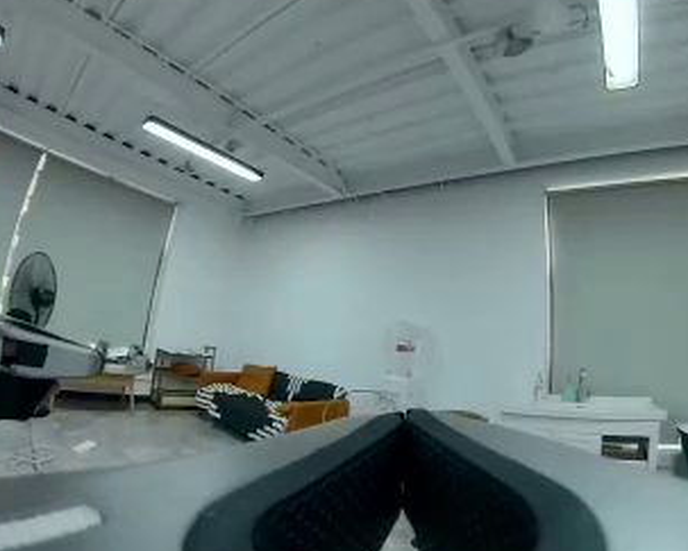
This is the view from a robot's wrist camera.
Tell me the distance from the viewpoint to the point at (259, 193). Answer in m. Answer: 4.42 meters
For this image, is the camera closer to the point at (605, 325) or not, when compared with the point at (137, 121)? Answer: yes
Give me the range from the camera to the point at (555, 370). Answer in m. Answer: 2.26 meters
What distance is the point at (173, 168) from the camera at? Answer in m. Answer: 3.96 meters
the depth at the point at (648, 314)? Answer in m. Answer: 1.89 meters
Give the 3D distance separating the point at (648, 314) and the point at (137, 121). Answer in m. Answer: 4.69 meters
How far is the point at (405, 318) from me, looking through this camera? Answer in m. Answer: 3.09 meters
